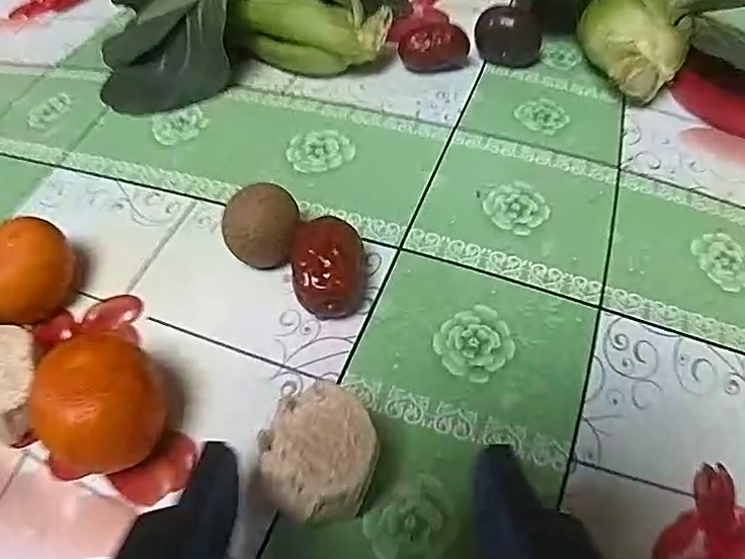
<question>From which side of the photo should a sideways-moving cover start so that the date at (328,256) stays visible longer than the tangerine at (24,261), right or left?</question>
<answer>left</answer>
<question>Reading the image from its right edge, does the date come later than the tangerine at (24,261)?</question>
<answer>no</answer>
